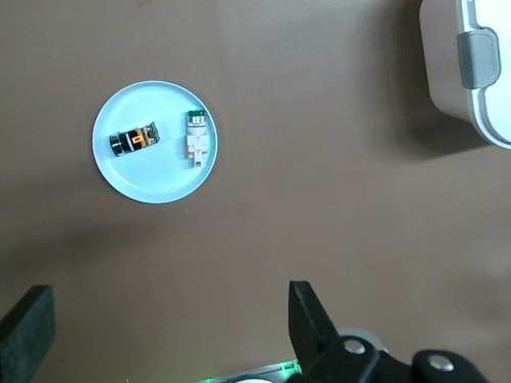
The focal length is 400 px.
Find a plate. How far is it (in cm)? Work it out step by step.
Pixel: (158, 173)
Edge pixels: (92, 142), (217, 142)
Size in the image = 217 − 92 = 125 px
Actual size ≈ 18.6 cm
Depth = focal length × actual size ÷ size in the image = 400 × 18.6 ÷ 125 = 59.5 cm
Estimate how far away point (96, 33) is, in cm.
57.5
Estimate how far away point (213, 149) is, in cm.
59.4
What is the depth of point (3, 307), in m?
0.658
